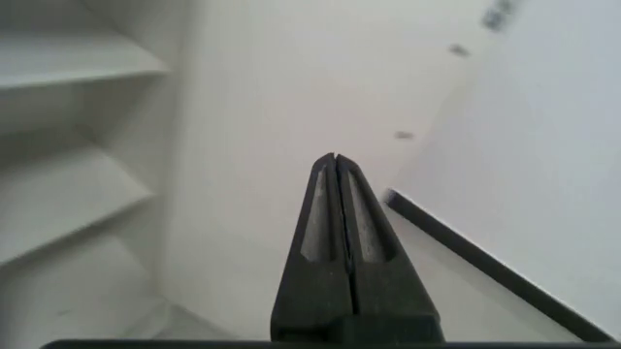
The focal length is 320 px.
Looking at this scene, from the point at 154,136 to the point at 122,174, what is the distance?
5.8 cm

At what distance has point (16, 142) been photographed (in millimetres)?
261

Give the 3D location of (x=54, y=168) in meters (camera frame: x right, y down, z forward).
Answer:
(-0.238, -0.011, 0.294)

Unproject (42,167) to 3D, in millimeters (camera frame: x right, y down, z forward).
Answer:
(-241, -11, 284)

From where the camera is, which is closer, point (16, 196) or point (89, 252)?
point (16, 196)

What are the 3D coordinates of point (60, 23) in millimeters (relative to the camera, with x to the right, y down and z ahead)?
(-204, -129, 258)

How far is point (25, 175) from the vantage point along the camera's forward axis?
27.4 centimetres

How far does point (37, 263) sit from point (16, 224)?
0.205 feet

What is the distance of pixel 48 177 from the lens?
29.1cm

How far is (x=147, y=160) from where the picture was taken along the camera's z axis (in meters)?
0.39

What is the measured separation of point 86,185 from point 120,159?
4.4 centimetres

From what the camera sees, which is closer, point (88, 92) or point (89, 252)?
point (88, 92)

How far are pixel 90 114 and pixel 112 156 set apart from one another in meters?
0.05

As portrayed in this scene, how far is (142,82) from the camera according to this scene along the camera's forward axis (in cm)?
34.2

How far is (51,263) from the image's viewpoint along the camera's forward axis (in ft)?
1.10

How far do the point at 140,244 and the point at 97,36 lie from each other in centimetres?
27.4

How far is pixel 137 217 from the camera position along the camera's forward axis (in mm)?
410

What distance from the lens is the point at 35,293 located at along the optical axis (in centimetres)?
33.4

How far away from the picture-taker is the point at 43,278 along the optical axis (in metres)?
0.33
